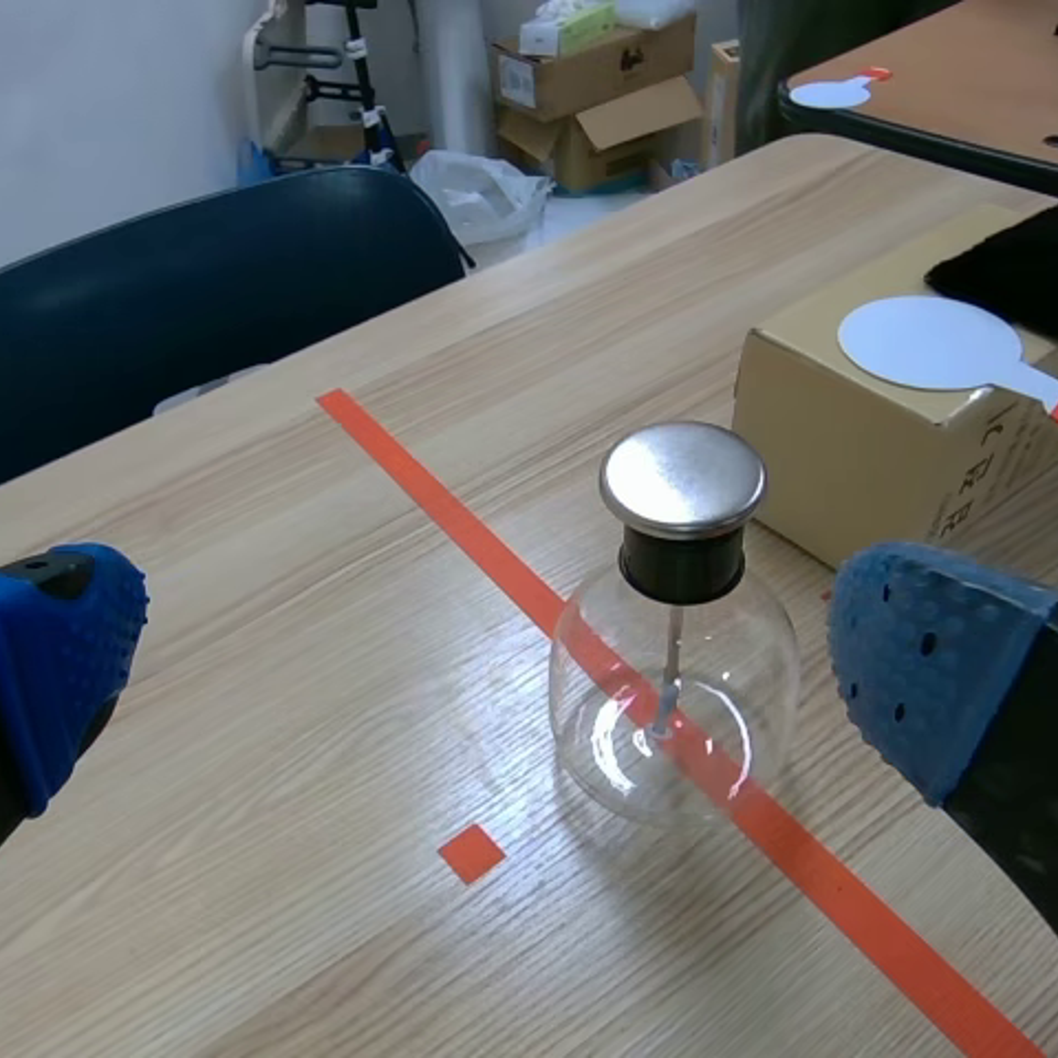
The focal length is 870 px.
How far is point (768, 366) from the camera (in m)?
0.394
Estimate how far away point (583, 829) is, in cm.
34.6
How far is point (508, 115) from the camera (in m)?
2.265
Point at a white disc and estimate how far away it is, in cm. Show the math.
Location: (924, 342)
Edge pixels: (840, 342), (1021, 342)
Size in the image = 1021 − 840 = 181 px
True size ≈ 7.2 cm
Depth = focal length × true size / size in the image = 870 × 7.2 / 181 = 34.6 cm
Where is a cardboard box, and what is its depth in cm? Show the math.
Location: (629, 60)
Edge pixels: (495, 85), (694, 58)
Size in the image = √((694 − 495)² + (85 − 58)²) = 201 px
True size ≈ 49.6 cm
Depth = focal length × true size / size in the image = 870 × 49.6 / 201 = 214.7 cm
